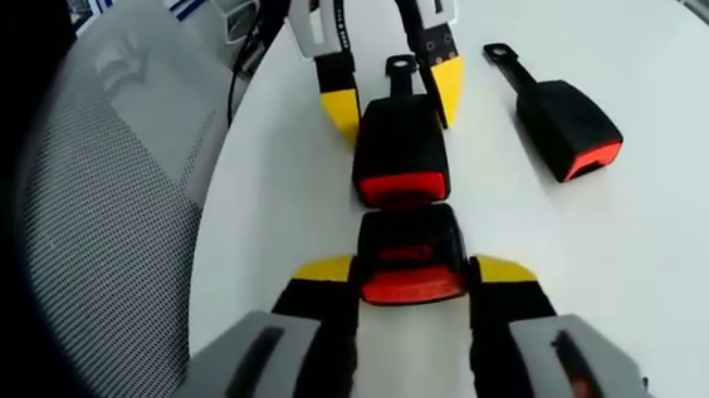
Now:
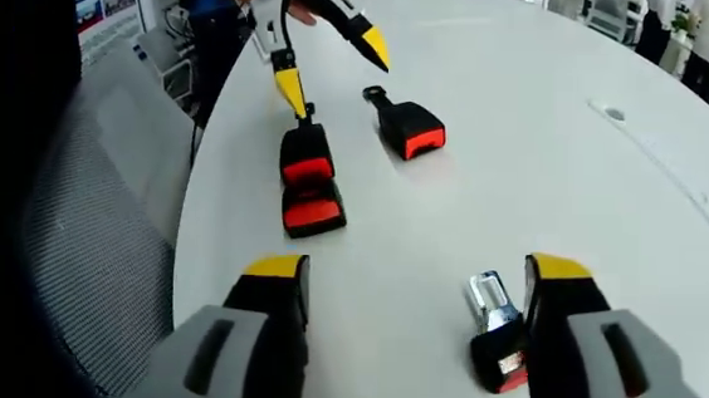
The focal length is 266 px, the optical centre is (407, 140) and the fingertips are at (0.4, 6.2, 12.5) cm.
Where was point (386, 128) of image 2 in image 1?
[533, 121]
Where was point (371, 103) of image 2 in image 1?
[498, 70]
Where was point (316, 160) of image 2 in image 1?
[416, 174]
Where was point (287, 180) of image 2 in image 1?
[366, 198]
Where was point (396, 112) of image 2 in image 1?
[548, 99]
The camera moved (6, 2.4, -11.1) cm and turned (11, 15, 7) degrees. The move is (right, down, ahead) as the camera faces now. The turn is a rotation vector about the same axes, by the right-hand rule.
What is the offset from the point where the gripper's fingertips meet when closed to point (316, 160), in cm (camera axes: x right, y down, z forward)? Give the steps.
In image 1: (416, 174)
Lens distortion: small
Without the rotation = (416, 174) rotated by (-11, -15, -7) degrees = (352, 233)
Shift in y = 233 − 160 = 73 px
Pixels from centre = 233 − 140 = 93 px
Depth = (focal length × move down − pixels from centre × move ahead) / shift = (266 × 2.4 − 93 × (-11.1)) / 73 = (638.4 − (-1032.3)) / 73 = 1670.7 / 73 = 22.9 cm
Right of the camera ≈ -8.2 cm
Down from the camera ≈ 1.7 cm
From the fingertips = (right, down, depth) − fingertips = (-8.2, 1.7, 22.9) − (0.4, 6.2, 12.5) = (-8.6, -4.5, 10.4) cm
Would the fingertips close on that exact spot? no
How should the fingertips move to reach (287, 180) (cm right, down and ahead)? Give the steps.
In image 1: (366, 198)
Lens distortion: small
Without the rotation = (366, 198) rotated by (-11, -15, -7) degrees = (296, 272)
Shift in y = 272 − 180 = 92 px
Pixels from centre = 272 − 140 = 132 px
Depth = (focal length × move down − pixels from centre × move ahead) / shift = (266 × 2.4 − 132 × (-11.1)) / 92 = (638.4 − (-1465.2)) / 92 = 2103.6 / 92 = 22.9 cm
Right of the camera ≈ -11.2 cm
Down from the camera ≈ 3.7 cm
From the fingertips = (right, down, depth) − fingertips = (-11.2, 3.7, 22.9) − (0.4, 6.2, 12.5) = (-11.6, -2.5, 10.4) cm
Would the fingertips close on that exact spot? no
